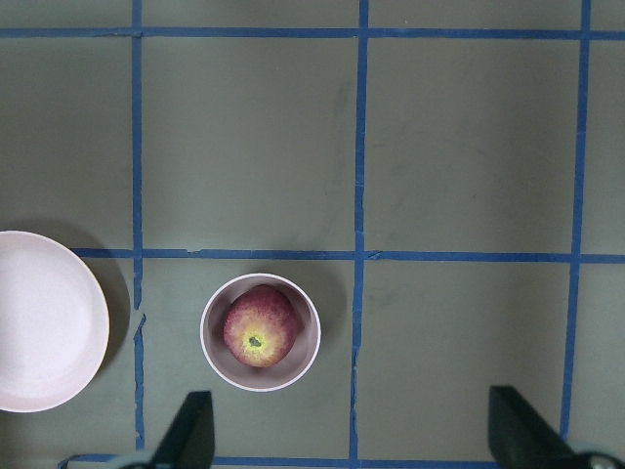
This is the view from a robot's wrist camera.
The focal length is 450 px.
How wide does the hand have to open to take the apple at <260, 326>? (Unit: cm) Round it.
Approximately 8 centimeters.
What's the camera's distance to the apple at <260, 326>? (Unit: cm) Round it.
Approximately 43 centimeters.
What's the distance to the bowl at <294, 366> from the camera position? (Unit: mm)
Approximately 475 millimeters.
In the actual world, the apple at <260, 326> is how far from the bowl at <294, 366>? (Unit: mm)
Approximately 72 millimeters.
